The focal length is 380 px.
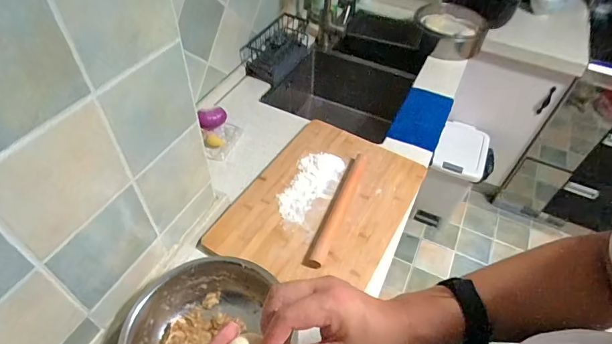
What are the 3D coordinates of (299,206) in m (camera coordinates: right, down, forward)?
(-0.014, 0.074, 0.812)

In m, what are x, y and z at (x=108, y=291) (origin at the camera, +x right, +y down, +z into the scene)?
(-0.310, 0.188, 0.595)

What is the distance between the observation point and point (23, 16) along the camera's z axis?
339mm

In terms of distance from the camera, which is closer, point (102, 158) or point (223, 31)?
point (102, 158)

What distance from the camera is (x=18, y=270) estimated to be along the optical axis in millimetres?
429

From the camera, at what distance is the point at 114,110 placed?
1.538ft

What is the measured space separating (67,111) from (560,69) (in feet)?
4.924

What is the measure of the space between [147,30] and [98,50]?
0.071 metres

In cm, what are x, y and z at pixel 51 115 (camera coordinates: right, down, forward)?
(-26.4, -5.9, 39.3)

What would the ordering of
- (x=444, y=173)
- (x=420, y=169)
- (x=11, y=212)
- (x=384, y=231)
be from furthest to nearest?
(x=444, y=173)
(x=420, y=169)
(x=384, y=231)
(x=11, y=212)

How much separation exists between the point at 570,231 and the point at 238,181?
62.37 inches

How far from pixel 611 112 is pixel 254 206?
92.30 inches

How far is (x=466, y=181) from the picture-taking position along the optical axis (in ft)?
4.821

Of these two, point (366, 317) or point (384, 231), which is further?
point (384, 231)

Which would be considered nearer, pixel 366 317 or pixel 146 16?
pixel 366 317

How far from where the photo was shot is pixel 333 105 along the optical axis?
1.385 m

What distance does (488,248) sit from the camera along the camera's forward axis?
169.1 centimetres

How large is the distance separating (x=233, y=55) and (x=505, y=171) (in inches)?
51.07

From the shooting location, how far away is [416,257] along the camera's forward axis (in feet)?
5.432

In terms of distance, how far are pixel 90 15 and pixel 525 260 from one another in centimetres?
53.8

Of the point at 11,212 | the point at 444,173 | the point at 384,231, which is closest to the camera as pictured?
the point at 11,212

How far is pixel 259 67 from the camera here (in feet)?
3.775

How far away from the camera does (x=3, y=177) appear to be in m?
0.373
